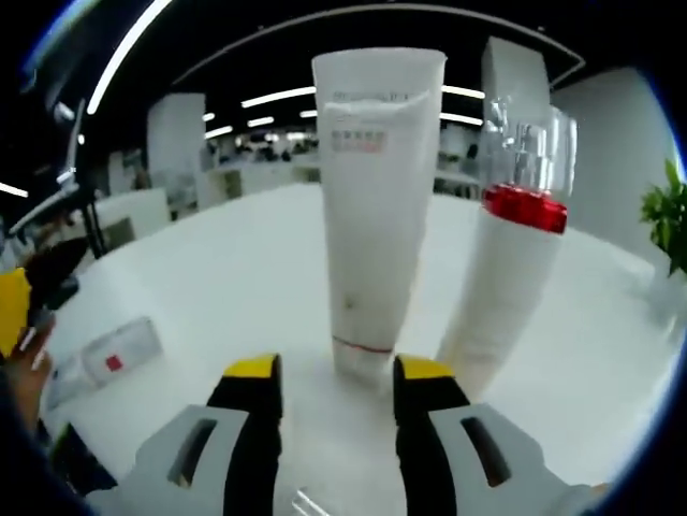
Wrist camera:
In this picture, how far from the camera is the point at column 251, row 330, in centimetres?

Around 18.4 cm.

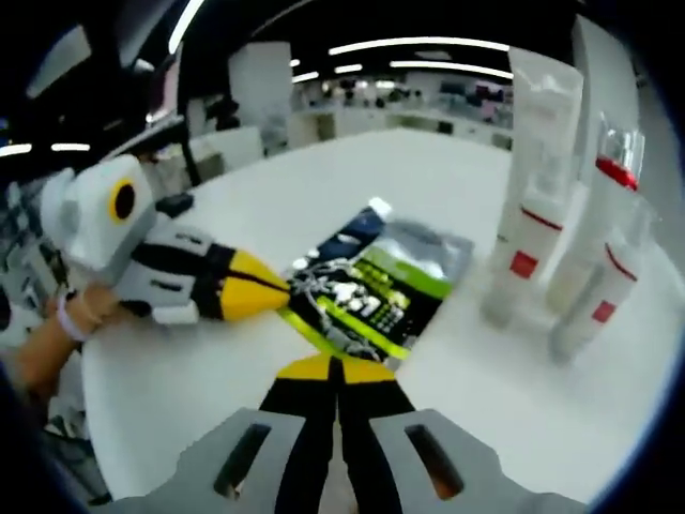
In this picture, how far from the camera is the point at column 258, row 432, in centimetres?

Around 5.2 cm.

